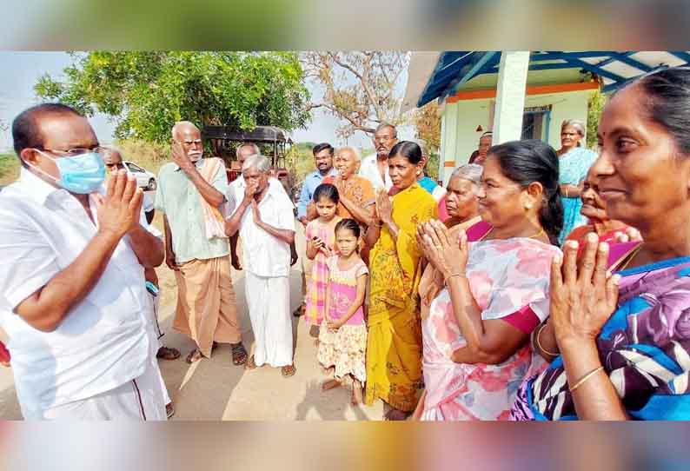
(1) Give the true size of the bald elderly man at (198,246) along its longest axis.
A) 5 feet B) 11 feet C) 7 feet D) 3 feet
Solution: A
(2) How long is the woman in floral saree at (395,287), measured along its longest visible side?
A) 2 feet B) 4 feet
Solution: B
(3) How far from the camera would you say the bald elderly man at (198,246) is?
A) 1 foot B) 4 feet C) 8 feet D) 2 feet
Solution: C
(4) Tell me how far it is between the woman in pink saree at (491,289) and the bald elderly man at (198,246).
A) 21 feet B) 6 feet C) 3 feet D) 11 feet
Solution: B
